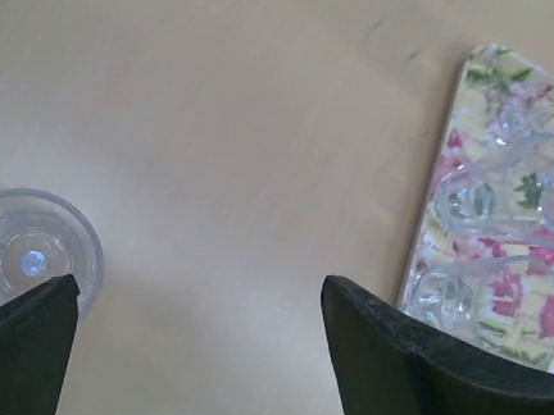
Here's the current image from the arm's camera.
Q: How far is the floral tray at (499, 77) from my fingertips?
a. 7.7 inches
b. 33.0 inches
c. 12.5 inches
d. 20.3 inches
A: c
